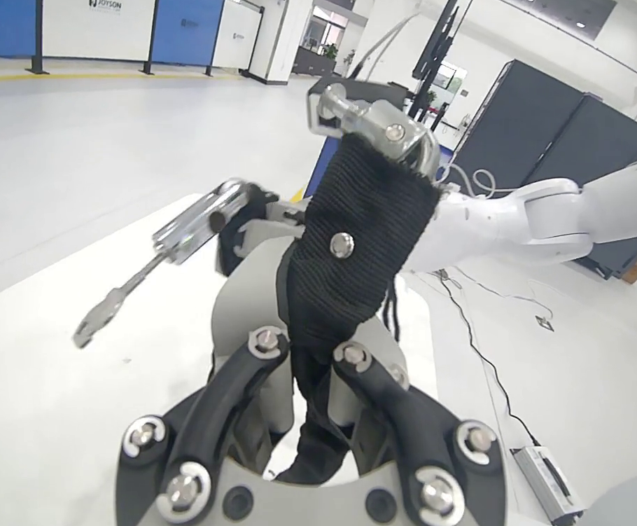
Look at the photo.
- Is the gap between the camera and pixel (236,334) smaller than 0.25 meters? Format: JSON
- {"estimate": true}
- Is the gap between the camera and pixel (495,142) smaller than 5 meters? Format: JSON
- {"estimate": true}
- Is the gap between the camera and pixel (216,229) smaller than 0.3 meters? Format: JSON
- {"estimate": true}
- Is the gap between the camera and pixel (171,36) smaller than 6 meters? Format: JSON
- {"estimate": true}
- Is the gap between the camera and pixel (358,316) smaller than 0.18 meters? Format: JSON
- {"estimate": true}
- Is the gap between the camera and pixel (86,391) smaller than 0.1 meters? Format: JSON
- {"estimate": false}
